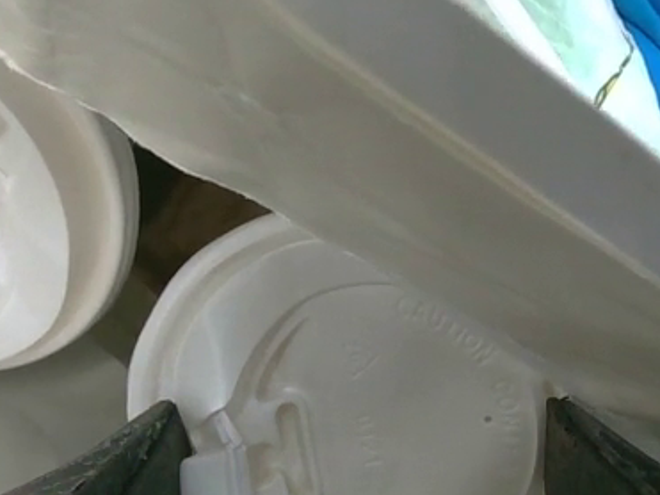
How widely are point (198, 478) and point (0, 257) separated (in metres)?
0.07

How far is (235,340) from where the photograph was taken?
141 millimetres

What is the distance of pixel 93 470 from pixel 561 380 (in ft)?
0.27

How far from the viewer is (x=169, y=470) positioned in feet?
0.42

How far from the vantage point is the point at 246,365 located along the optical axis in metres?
0.14

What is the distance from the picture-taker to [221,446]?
0.14 metres

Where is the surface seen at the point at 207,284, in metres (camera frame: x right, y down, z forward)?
(-0.022, 0.007, 0.143)

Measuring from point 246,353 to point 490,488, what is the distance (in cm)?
5.2

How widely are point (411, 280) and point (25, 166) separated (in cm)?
8.6

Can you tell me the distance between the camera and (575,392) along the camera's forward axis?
0.14 metres

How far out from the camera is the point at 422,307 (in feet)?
0.47

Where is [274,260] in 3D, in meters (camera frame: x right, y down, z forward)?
(-0.010, 0.003, 0.142)

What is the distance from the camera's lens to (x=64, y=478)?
105mm

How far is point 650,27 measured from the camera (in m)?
0.36

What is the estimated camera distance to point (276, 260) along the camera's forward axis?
0.14 metres

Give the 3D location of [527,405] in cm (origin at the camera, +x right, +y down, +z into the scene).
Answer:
(3.7, 2.9, 13.8)

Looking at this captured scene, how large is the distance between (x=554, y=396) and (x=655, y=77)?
27.0cm
